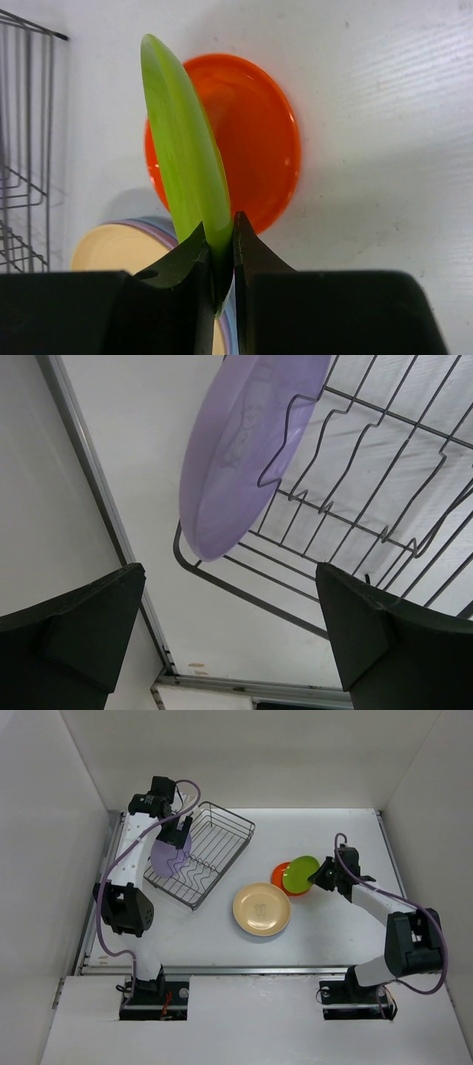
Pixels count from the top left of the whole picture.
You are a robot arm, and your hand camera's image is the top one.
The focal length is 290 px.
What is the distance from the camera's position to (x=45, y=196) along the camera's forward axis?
1.358 ft

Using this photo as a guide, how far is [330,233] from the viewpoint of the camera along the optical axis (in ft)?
0.696

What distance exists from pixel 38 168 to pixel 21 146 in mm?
48

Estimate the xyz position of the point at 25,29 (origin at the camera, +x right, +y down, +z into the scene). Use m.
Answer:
(-0.259, -0.183, 0.352)

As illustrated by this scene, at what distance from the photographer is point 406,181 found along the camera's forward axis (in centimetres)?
18.1

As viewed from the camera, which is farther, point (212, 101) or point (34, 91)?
point (34, 91)

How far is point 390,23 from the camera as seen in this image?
0.171m

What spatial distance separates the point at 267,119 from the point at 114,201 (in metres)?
0.219

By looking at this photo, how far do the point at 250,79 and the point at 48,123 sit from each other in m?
0.301

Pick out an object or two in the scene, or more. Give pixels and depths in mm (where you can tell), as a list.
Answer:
- lime green plate (184, 159)
- red-orange plate (255, 140): 222 mm

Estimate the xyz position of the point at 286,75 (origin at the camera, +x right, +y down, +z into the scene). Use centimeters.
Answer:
(3.5, -7.4, 20.8)

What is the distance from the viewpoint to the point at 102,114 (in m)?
0.321

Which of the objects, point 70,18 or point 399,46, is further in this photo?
point 70,18

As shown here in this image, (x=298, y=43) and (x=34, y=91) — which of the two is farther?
(x=34, y=91)

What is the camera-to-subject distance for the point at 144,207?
31.3cm

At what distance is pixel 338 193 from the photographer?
0.204 m

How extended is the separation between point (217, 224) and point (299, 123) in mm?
126

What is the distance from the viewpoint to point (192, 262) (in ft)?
0.271
